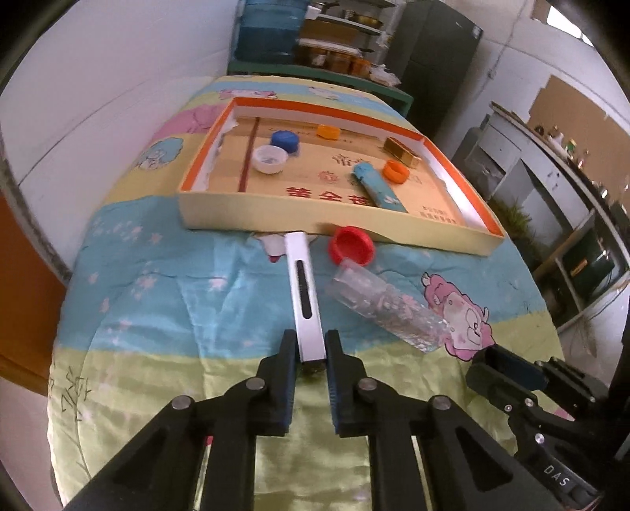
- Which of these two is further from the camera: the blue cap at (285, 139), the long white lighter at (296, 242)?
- I think the blue cap.
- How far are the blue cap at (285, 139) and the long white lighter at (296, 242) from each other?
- Looks like 5 in.
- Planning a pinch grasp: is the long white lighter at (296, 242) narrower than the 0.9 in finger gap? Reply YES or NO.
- YES.
